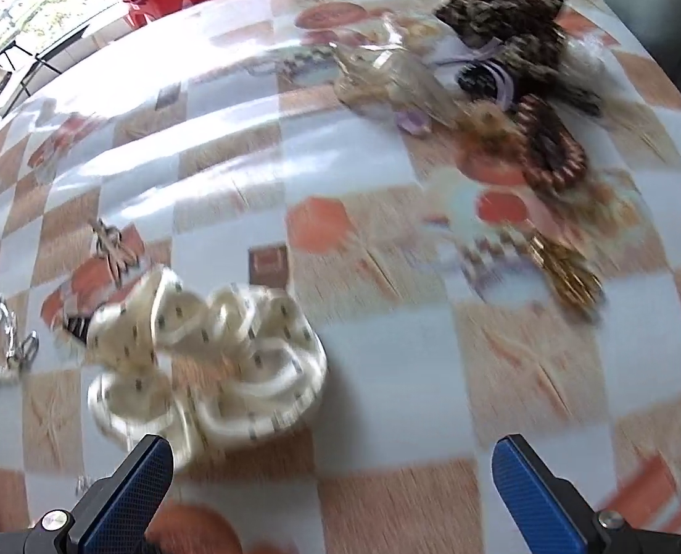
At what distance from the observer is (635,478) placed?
0.115 meters

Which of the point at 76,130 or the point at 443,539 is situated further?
the point at 76,130

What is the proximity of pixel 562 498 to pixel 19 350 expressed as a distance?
0.958ft

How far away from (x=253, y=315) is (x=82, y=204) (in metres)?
0.180

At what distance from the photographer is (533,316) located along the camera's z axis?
15.1cm

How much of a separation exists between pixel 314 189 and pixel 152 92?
0.581 feet

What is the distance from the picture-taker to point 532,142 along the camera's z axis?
17.1cm

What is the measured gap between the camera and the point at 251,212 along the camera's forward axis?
190 millimetres

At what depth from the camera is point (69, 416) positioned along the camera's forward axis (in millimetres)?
165

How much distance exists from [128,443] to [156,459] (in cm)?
3.2

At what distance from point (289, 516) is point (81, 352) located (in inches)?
5.83

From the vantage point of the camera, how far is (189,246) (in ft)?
0.621

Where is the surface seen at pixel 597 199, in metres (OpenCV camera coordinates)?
(0.136, -0.047, 0.167)

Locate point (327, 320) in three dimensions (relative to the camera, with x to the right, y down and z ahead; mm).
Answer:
(-5, 19, 163)

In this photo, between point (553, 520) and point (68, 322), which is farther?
point (68, 322)

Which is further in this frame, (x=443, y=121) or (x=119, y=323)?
(x=443, y=121)

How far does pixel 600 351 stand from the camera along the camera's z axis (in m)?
0.140

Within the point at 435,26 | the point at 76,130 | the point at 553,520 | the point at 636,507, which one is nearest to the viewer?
the point at 553,520

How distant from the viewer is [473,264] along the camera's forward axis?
0.163 metres

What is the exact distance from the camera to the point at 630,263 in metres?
0.152

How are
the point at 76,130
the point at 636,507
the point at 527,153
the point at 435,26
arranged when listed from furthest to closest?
the point at 76,130
the point at 435,26
the point at 527,153
the point at 636,507

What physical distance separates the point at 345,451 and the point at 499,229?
121mm

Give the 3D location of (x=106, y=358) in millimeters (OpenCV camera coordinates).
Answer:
(-91, 29, 125)
